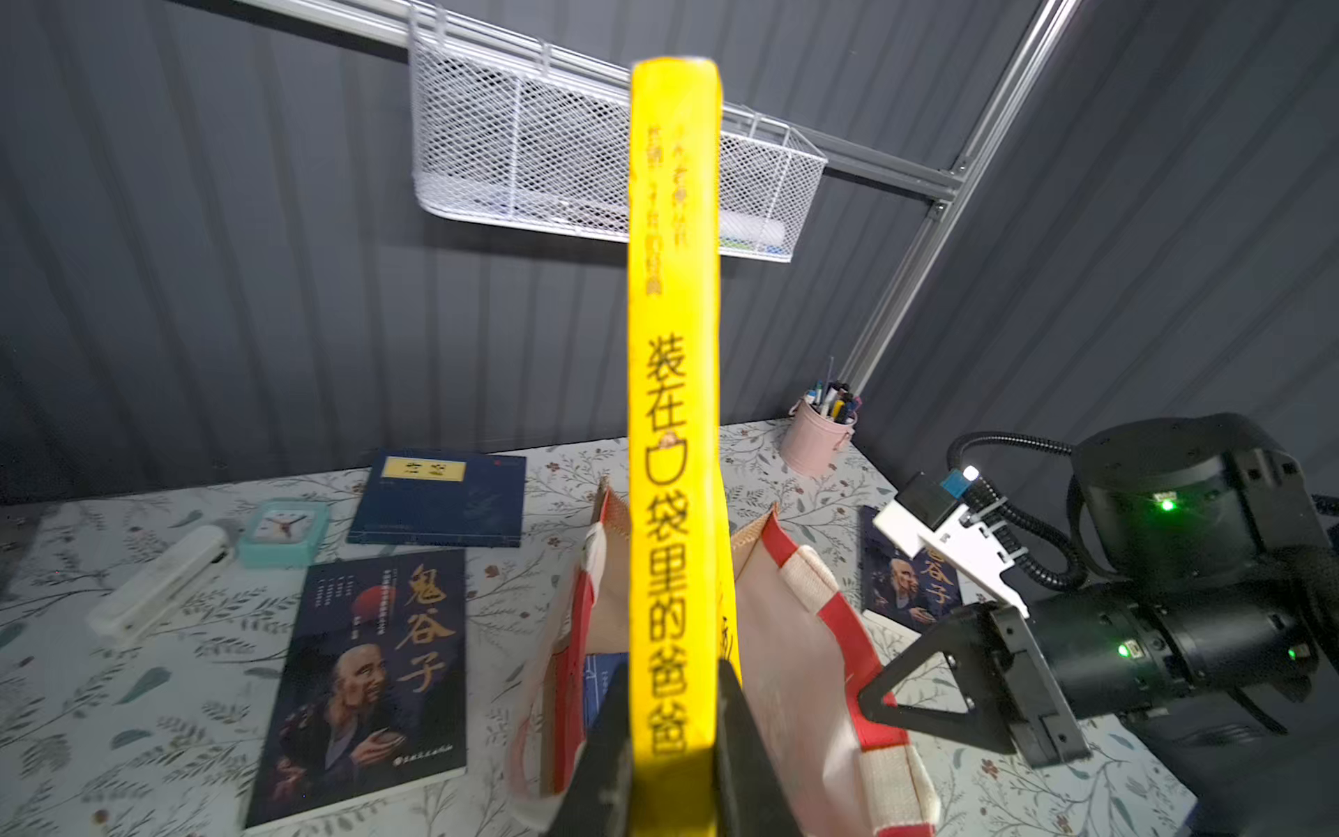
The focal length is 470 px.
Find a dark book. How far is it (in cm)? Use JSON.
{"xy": [365, 736], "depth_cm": 38.8}
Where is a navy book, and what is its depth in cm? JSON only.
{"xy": [439, 498], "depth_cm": 58.4}
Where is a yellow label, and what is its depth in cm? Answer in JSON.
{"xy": [406, 469], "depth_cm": 59.9}
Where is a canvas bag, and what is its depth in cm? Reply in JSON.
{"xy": [853, 777], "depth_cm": 28.3}
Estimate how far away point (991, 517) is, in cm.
29.8
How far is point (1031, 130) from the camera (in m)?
0.676
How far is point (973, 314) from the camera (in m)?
0.762
